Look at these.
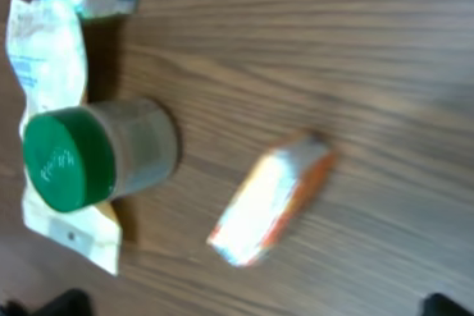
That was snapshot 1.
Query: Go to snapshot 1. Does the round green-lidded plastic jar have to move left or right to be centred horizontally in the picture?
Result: right
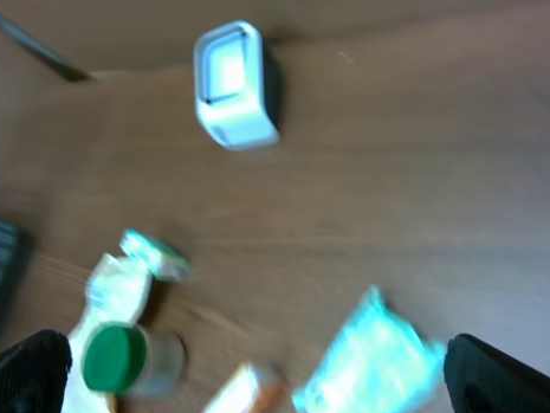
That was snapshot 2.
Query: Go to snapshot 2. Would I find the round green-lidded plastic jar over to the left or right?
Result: left
